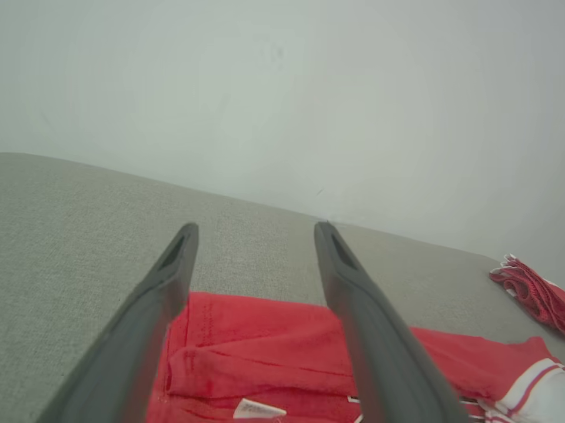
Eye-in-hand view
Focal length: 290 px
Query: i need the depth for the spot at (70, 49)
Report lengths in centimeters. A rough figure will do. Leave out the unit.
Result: 46
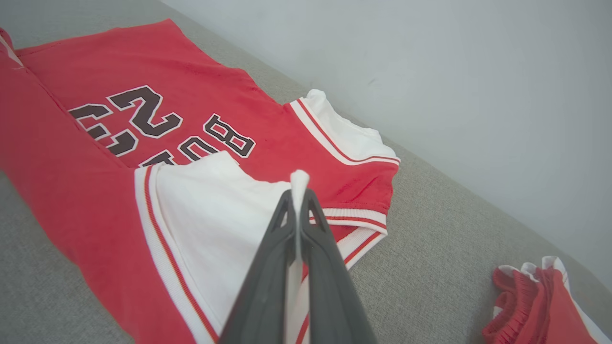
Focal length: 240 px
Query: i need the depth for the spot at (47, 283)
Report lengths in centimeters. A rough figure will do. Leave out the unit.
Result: 14
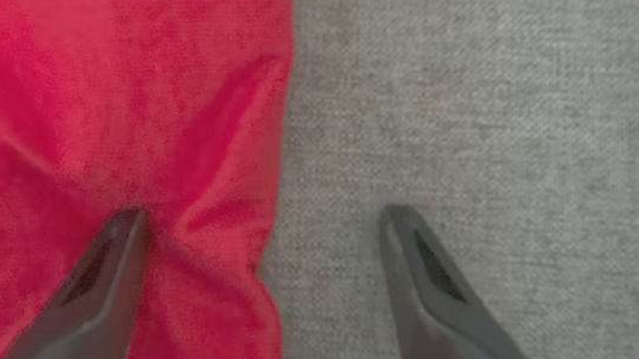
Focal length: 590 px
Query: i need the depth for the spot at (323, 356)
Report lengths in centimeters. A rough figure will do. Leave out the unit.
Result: 10
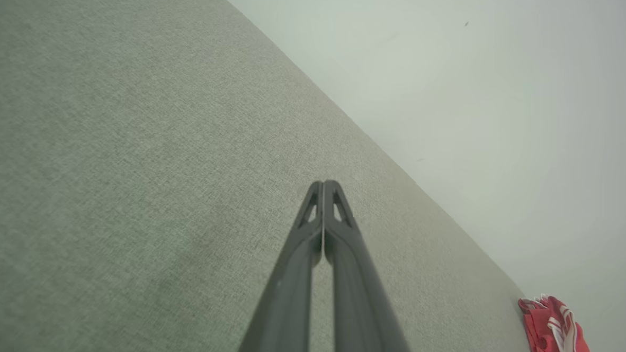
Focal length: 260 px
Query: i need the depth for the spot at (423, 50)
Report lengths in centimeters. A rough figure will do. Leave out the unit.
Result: 51
